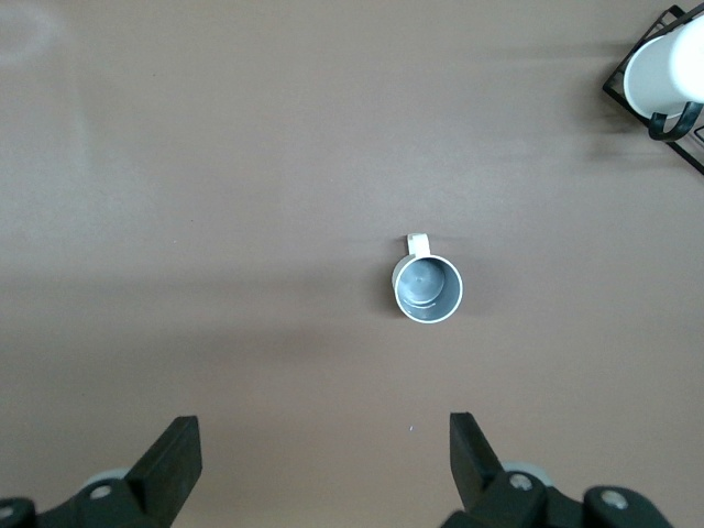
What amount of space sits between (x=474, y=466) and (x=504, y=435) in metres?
0.579

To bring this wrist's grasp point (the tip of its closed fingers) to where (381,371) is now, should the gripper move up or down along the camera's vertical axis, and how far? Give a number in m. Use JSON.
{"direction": "down", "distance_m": 0.095}

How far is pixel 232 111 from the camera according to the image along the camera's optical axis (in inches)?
23.19

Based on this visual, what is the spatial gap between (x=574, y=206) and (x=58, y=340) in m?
0.775

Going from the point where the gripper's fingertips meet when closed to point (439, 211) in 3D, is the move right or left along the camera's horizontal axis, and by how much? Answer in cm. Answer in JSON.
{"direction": "right", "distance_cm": 12.9}

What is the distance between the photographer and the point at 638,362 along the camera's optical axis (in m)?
0.611

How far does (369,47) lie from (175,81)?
0.892 ft

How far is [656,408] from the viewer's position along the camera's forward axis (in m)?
0.617

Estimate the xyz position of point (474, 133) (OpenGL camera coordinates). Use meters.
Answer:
(0.165, 0.182, -0.584)

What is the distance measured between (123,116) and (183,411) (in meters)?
0.438

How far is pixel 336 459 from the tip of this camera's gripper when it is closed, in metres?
0.529

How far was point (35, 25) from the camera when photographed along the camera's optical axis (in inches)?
22.99

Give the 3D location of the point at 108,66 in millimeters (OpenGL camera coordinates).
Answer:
(-343, 278, -587)

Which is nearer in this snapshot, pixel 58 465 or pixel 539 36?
pixel 539 36

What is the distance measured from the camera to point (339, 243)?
605 millimetres

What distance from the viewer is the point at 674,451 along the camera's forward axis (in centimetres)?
62.3

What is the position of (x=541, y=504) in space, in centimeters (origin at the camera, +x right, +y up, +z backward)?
(4.3, -5.5, -9.7)

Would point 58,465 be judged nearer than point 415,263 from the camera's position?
No

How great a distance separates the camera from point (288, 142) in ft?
1.941

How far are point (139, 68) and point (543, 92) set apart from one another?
55.9cm

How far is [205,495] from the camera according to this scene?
2.135ft

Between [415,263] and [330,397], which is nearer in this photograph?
[415,263]

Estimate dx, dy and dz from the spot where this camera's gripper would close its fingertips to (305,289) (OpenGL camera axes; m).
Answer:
(-0.060, 0.025, -0.449)

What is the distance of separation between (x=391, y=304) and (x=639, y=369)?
374mm

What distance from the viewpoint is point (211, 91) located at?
23.11 inches
